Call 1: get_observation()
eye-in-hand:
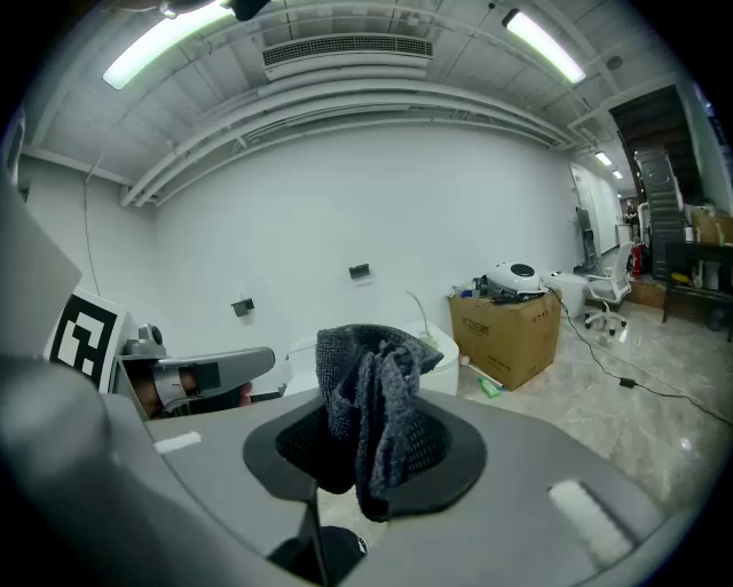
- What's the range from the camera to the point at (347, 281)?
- That's 1.6 m.
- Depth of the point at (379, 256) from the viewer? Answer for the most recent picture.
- 1.6 m or so.
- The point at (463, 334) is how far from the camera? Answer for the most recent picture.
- 1.5 m or so.
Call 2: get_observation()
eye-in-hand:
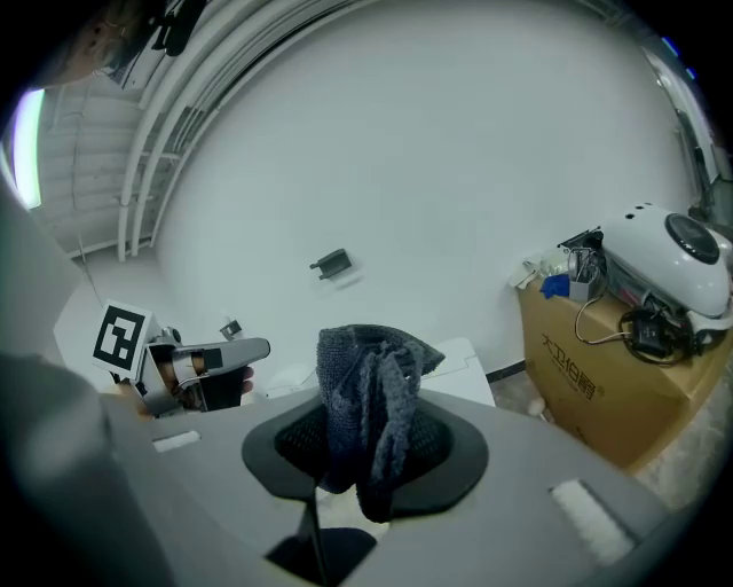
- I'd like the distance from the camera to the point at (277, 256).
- The depth is 1.0 m.
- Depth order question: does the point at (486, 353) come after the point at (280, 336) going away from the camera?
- No.
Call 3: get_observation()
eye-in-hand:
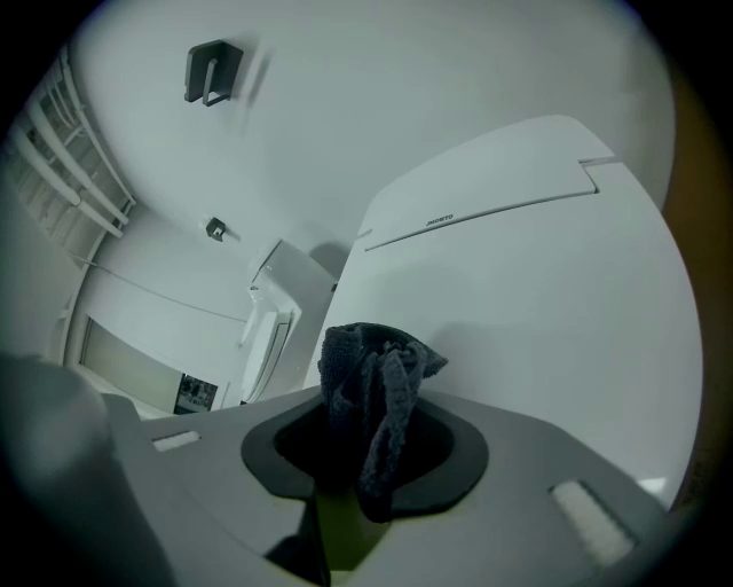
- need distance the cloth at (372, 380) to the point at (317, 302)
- Roughly 0.7 m.
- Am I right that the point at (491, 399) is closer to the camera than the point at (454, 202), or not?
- Yes.
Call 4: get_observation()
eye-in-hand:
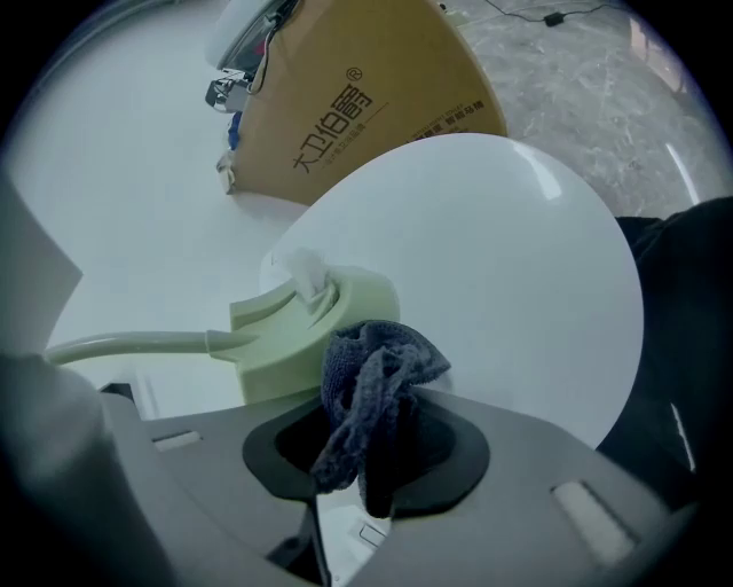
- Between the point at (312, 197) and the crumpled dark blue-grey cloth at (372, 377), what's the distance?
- roughly 0.8 m
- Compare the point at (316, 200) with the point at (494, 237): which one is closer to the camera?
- The nearer one is the point at (494, 237).
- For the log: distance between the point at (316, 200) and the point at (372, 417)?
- Somewhere around 0.9 m.
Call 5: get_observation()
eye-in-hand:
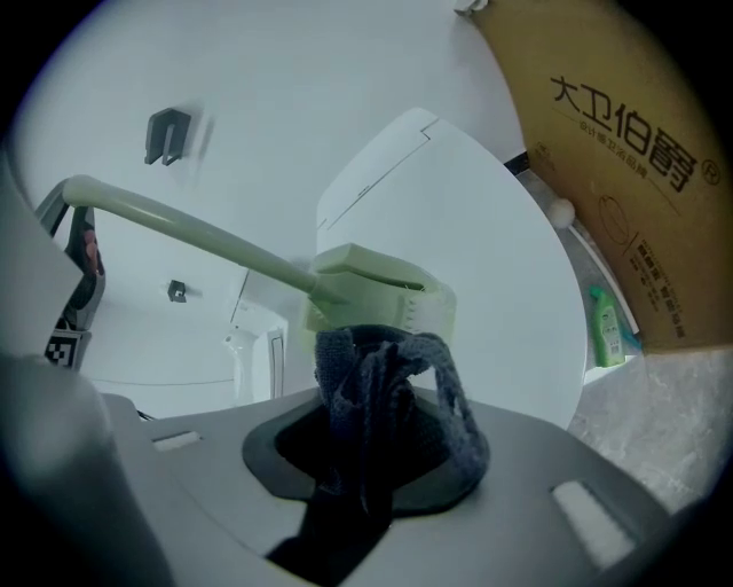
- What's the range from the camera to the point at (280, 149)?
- Looks like 0.4 m.
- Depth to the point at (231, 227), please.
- Roughly 0.7 m from the viewpoint.
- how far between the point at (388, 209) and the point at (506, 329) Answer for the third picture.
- Looks like 0.3 m.
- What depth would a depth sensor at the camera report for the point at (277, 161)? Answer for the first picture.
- The camera is 1.3 m from the point at (277, 161).
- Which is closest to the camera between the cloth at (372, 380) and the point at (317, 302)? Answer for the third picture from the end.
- The cloth at (372, 380) is closer to the camera.
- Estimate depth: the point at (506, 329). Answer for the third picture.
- About 0.1 m.
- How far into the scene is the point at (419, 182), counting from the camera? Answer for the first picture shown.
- Maybe 1.5 m.
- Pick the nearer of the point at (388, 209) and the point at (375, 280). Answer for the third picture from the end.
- The point at (375, 280).
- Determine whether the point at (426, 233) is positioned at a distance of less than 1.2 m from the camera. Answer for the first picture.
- No.
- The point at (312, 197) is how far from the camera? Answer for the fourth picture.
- It's roughly 0.7 m from the lens.
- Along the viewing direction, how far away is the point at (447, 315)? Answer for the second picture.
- 0.9 m.
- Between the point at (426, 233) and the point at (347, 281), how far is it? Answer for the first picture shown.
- My estimate is 0.9 m.
